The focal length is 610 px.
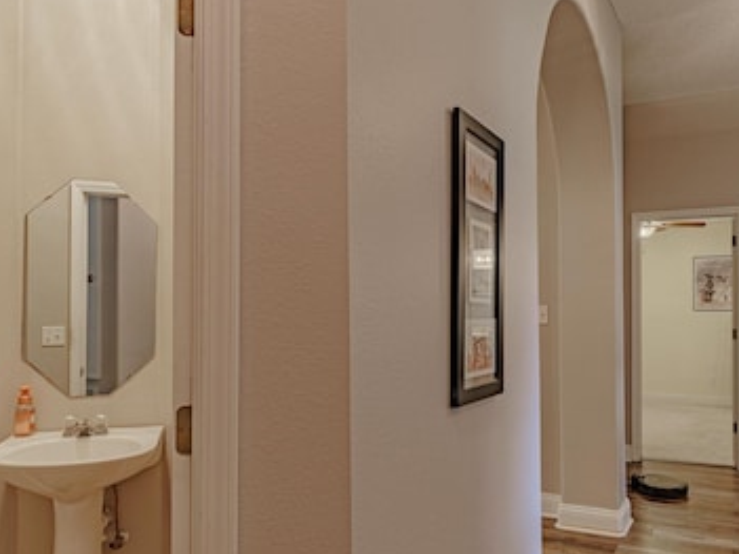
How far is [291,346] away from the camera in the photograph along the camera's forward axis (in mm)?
1053

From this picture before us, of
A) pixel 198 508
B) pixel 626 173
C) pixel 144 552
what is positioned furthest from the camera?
pixel 626 173

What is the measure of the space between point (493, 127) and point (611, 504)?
99.4 inches

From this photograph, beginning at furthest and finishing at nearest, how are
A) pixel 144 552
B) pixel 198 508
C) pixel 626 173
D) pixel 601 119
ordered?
pixel 626 173 > pixel 601 119 > pixel 144 552 > pixel 198 508

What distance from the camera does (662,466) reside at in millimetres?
4772

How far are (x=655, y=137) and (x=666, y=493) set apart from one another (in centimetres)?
287

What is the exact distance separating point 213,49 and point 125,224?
5.75ft

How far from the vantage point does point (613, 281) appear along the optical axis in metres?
3.27

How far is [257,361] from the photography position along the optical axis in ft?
3.50

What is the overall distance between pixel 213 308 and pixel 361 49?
1.65ft

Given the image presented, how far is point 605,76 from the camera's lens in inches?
123

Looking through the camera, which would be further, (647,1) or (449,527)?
(647,1)

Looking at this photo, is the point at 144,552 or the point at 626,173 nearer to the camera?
the point at 144,552

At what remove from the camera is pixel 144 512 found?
258 centimetres

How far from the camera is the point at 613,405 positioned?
3229mm

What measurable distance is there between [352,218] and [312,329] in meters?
0.20

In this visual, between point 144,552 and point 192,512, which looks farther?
point 144,552

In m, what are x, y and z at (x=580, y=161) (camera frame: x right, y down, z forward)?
(1.19, -0.65, 3.33)

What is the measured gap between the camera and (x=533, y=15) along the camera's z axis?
2.01m

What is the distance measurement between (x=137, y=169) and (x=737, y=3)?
11.0 feet

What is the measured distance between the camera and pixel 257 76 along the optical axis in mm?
1101

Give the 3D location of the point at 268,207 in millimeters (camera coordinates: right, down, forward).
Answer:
(-162, -115, 1081)

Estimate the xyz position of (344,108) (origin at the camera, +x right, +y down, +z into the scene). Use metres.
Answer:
(-0.03, -0.27, 1.04)
